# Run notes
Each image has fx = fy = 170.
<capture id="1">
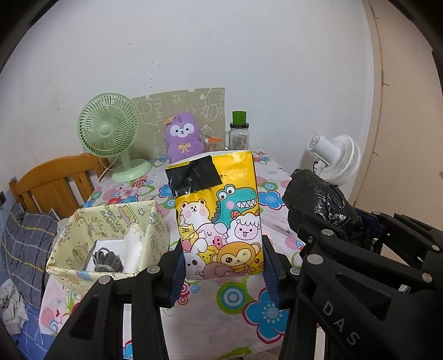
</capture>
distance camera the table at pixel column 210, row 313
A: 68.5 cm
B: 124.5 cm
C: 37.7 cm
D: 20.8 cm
D

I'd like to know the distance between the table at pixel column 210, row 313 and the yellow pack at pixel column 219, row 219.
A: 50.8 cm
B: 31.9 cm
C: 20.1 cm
C

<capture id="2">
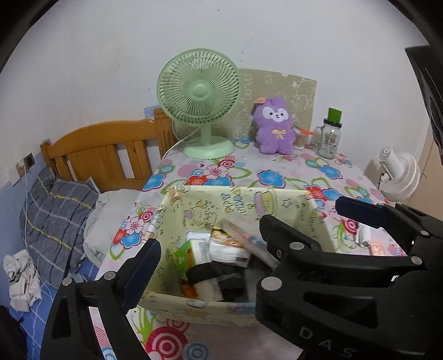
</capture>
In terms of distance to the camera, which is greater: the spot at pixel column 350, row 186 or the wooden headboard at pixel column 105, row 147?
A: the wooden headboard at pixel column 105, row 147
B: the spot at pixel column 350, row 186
A

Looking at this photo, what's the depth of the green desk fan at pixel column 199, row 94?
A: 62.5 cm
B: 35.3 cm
B

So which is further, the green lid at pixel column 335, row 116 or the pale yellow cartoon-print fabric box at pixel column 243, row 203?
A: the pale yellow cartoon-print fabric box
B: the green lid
B

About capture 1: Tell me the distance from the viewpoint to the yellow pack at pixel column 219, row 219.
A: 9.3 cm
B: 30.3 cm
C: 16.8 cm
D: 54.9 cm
A

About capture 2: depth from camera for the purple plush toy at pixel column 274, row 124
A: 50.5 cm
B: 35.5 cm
A

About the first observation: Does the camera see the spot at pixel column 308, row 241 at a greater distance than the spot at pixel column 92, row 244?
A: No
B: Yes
A

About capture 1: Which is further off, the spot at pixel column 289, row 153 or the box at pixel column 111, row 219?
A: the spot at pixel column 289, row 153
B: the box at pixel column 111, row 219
A

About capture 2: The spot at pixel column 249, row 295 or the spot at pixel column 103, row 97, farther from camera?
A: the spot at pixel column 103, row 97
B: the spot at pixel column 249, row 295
A

